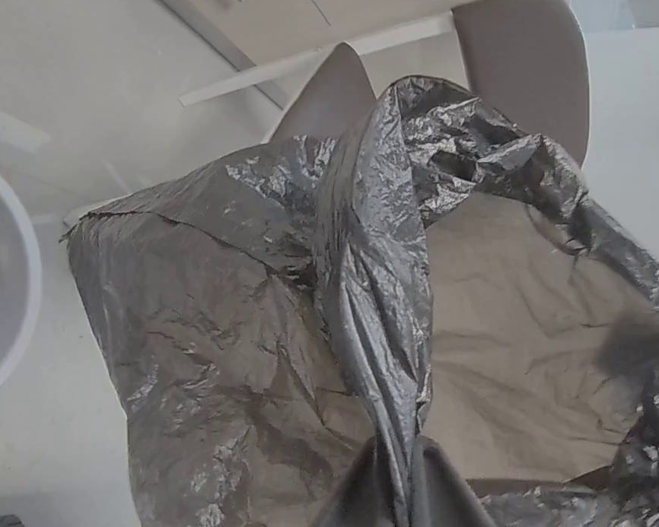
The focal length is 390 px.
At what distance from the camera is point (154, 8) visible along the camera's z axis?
70.4 cm

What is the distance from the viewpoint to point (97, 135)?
642mm

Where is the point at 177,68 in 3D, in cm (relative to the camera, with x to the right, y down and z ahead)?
(-34.1, -41.5, 78.4)

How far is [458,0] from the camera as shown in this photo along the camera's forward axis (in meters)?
0.59

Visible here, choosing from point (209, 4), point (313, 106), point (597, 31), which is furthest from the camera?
point (597, 31)

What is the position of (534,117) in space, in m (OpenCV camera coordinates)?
(0.344, -0.249, 0.583)

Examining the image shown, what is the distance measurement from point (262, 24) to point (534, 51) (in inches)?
20.61

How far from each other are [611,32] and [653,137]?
0.57 metres

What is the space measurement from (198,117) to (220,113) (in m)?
0.07

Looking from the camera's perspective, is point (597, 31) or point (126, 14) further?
point (597, 31)

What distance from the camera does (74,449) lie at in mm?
592

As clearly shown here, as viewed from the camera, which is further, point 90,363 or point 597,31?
point 597,31

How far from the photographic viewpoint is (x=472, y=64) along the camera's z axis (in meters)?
0.55

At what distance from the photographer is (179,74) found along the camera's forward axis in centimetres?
79.4

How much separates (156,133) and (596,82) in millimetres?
1462

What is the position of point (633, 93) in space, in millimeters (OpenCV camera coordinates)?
(1104, -623, 1099)

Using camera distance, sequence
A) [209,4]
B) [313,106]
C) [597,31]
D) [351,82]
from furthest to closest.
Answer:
[597,31] > [209,4] > [351,82] > [313,106]

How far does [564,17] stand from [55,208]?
846 mm

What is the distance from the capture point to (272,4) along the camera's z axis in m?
0.66

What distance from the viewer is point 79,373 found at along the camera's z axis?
2.024 ft

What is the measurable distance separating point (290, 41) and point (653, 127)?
1242 mm

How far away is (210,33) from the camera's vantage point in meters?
0.80

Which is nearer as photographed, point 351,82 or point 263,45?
point 351,82
